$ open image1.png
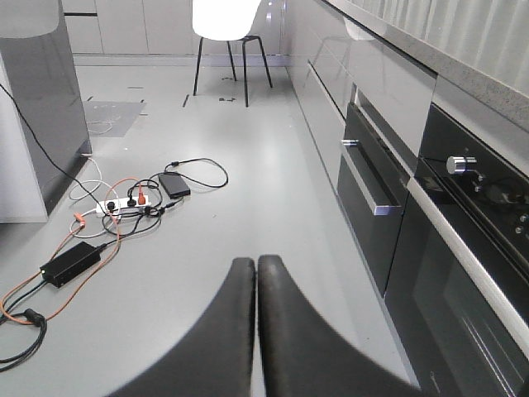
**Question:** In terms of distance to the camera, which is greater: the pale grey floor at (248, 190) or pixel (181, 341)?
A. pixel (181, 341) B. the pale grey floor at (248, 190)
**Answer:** B

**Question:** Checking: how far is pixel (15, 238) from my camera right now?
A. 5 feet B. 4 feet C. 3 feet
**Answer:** A

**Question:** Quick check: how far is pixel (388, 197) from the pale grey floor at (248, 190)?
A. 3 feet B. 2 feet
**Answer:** A

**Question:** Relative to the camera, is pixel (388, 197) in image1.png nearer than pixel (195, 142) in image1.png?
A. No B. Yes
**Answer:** B

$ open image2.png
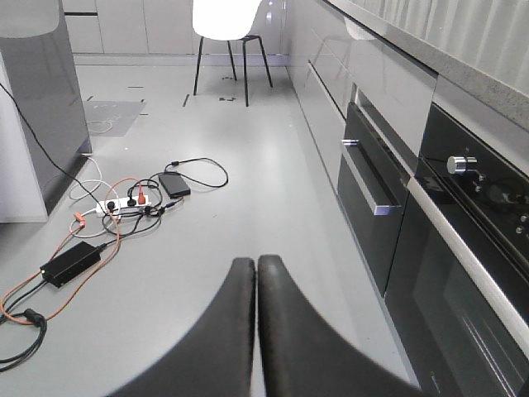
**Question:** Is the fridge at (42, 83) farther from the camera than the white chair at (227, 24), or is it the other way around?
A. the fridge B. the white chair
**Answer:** B

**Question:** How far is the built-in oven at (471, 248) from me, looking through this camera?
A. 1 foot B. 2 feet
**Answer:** B

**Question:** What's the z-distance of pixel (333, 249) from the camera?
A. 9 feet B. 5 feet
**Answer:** B

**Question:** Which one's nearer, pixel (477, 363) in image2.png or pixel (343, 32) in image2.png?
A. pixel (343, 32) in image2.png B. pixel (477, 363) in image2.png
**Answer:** B

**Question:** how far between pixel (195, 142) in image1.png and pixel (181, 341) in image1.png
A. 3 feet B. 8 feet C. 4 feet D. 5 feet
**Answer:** B

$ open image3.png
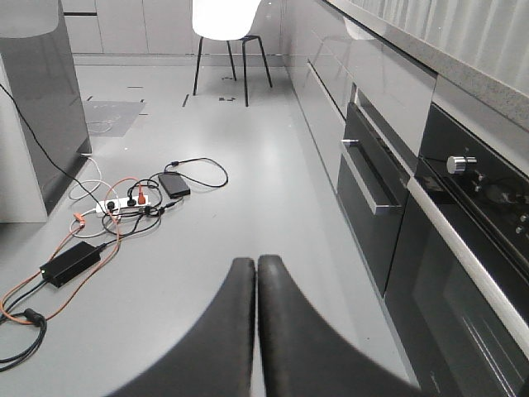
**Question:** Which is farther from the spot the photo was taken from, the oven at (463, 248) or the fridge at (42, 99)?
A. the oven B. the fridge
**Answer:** B

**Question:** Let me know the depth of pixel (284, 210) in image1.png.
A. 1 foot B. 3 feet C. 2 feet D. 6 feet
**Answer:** D

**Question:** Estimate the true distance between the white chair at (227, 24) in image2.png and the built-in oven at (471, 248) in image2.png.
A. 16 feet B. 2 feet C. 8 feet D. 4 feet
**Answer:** C

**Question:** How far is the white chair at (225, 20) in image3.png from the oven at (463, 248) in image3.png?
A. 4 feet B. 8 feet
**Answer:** B

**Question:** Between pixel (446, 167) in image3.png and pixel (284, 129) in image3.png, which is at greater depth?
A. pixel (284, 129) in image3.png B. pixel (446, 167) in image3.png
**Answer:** A

